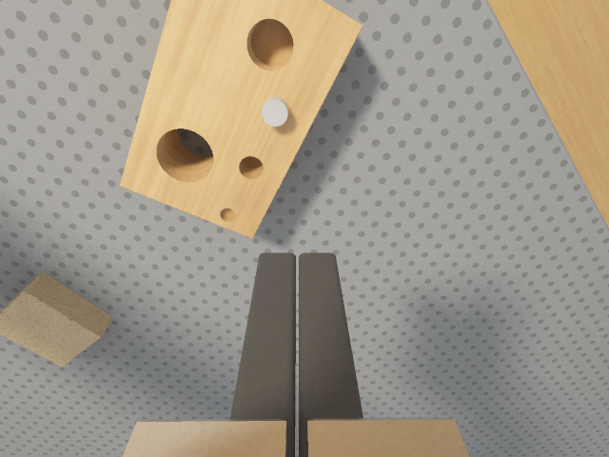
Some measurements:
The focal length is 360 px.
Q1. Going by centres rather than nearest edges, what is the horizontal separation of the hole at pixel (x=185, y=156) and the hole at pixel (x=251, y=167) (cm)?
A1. ~4.0 centimetres

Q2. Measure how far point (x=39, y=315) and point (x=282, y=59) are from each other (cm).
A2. ~29.1 centimetres

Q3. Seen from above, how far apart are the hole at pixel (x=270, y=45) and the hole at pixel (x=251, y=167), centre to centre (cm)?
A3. ~7.0 centimetres

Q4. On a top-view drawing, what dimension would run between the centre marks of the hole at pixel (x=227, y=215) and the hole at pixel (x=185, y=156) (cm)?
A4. ~4.6 centimetres

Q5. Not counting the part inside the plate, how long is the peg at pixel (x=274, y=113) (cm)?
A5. ~1.0 centimetres

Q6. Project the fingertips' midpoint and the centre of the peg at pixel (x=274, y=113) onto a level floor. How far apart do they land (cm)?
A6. ~1.3 centimetres

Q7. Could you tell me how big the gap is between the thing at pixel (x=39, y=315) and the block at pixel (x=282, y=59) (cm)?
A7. ~15.1 centimetres

